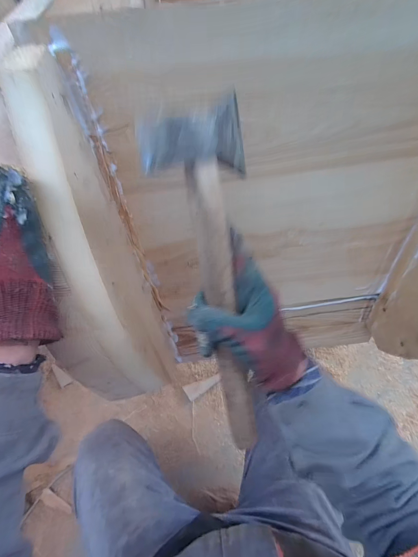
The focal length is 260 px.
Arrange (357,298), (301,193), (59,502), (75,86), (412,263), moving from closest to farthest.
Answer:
(75,86), (301,193), (412,263), (357,298), (59,502)

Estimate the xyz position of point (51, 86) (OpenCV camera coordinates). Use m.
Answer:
(-0.134, -0.163, 0.220)

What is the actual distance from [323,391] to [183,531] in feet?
1.327

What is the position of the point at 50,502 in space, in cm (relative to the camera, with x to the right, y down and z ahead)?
(-47.0, 66.5, 76.9)

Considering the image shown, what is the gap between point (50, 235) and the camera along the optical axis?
0.233 m

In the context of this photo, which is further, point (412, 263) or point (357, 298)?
point (357, 298)

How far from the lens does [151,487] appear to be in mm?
544

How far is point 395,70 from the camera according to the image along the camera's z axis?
27.1 cm

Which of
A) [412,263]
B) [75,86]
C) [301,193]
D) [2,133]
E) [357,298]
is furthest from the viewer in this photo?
[357,298]

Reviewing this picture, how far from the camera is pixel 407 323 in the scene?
400 millimetres

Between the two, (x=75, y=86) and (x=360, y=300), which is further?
(x=360, y=300)

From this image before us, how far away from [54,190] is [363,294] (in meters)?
0.467

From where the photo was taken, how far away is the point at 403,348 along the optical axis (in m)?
0.413

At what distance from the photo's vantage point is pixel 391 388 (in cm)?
89.5

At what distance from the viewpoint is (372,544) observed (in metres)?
0.280

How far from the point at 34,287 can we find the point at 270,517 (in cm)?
61.1

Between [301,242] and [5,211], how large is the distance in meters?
0.338

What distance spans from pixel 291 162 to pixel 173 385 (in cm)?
80.3

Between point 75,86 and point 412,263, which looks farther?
point 412,263

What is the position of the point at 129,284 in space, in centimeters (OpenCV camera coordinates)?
(-9.9, 0.8, 32.5)

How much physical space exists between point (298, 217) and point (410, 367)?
89.5 centimetres

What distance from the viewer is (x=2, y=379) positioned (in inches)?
8.13

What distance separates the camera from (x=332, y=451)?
0.295 meters
